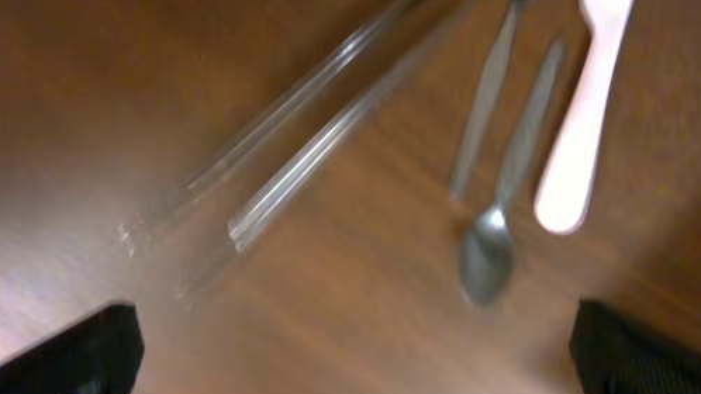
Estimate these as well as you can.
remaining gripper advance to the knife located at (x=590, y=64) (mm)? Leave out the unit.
144
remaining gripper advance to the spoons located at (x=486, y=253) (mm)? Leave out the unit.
117
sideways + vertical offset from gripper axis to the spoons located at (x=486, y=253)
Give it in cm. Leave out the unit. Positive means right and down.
(6.4, 7.1)
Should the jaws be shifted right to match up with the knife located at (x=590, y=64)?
Yep.
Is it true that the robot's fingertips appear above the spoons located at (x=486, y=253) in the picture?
Nope.
